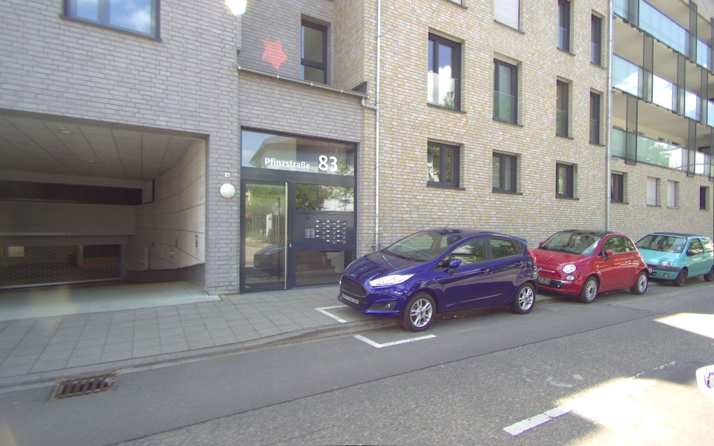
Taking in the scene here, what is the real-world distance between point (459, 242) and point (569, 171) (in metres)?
10.2

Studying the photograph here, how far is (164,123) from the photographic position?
21.9 feet

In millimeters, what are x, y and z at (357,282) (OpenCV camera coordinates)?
(-31, 844, 5685)

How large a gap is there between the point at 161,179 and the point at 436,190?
11.4m

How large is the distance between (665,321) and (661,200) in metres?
14.8

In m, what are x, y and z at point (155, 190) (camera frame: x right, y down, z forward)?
(-8.98, -1.50, 16.10)

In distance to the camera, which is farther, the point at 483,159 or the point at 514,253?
the point at 483,159

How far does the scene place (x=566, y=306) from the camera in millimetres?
7151

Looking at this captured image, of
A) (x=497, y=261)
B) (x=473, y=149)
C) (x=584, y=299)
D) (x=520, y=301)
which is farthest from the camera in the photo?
(x=473, y=149)

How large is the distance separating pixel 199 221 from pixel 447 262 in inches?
212

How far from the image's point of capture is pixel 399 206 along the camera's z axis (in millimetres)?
9398

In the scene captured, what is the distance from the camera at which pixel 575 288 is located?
7774 mm

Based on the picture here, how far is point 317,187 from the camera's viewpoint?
11540 millimetres

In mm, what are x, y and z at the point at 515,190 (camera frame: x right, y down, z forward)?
(5122, -1112, 12026)

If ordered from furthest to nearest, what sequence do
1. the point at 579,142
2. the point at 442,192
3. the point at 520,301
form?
the point at 579,142 > the point at 442,192 > the point at 520,301

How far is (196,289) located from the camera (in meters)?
7.37

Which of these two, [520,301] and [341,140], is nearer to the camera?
[520,301]

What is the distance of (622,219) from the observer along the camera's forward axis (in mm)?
15483

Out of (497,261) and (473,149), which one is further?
(473,149)

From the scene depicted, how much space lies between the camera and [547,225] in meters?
12.8

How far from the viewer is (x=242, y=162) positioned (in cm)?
917

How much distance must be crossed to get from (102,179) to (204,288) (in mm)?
13449

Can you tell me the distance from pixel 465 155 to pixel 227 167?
22.0 feet
